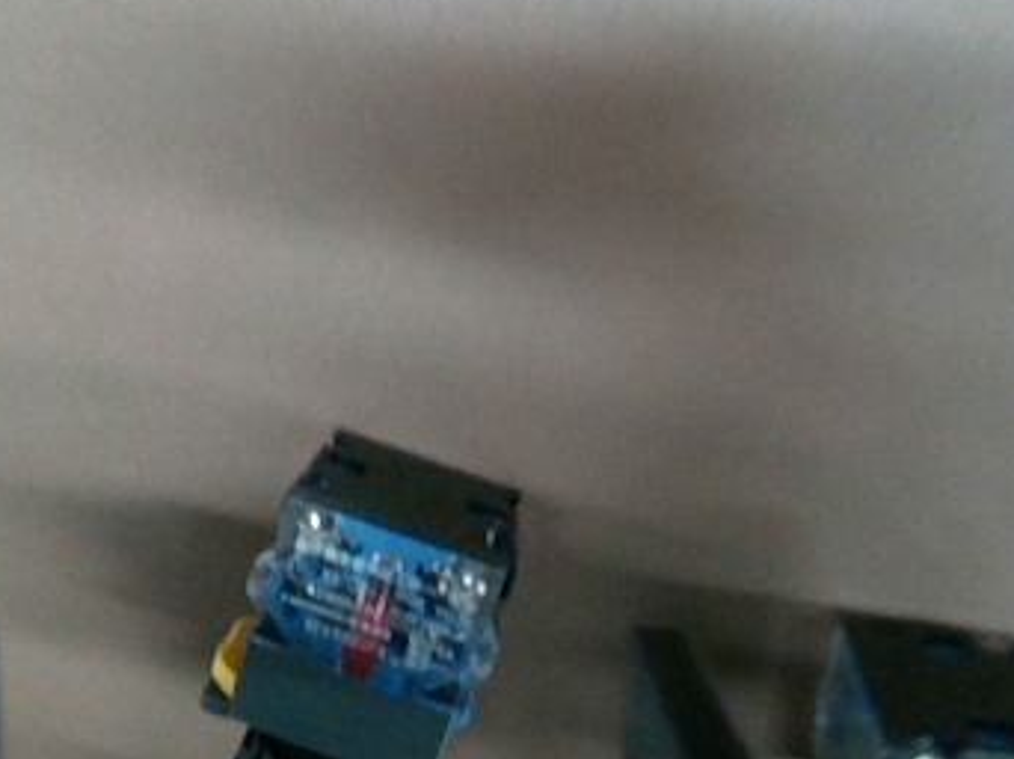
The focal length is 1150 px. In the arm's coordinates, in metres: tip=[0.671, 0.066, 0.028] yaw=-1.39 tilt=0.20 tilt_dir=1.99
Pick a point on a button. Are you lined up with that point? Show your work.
Button: pixel (363, 674)
Going straight down, the gripper lands at: (324, 653)
Error right in the picture ~ 0.006 m
Error up in the picture ~ -0.003 m
Picture right, in the arm's axes = (cos(yaw), sin(yaw)) = (cos(-1.39), sin(-1.39)) = (0.180, -0.984)
Picture up, in the arm's axes = (-sin(yaw), cos(yaw)) = (0.984, 0.180)
Move = error right * picture right + error up * picture up = 0.006 * (0.180, -0.984) + (-0.003) * (0.984, 0.180) = (-0.002, -0.006) m
Goal = tip + move = (0.671, 0.066) + (-0.002, -0.006) = (0.669, 0.060) m
Length of the move = sqrt((-0.002)**2 + (-0.006)**2) = 0.006 m
Lined up (within 0.02 m)? 0.006 < 0.02, so yes
